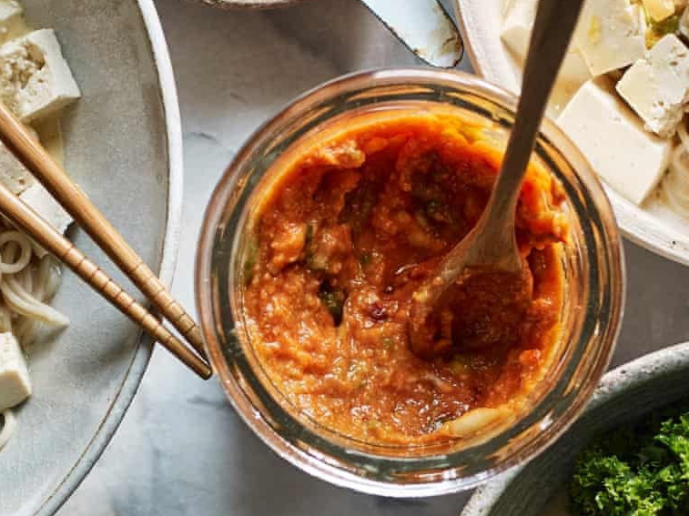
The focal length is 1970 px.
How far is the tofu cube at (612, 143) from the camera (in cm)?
52.0
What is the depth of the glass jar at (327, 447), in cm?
46.9
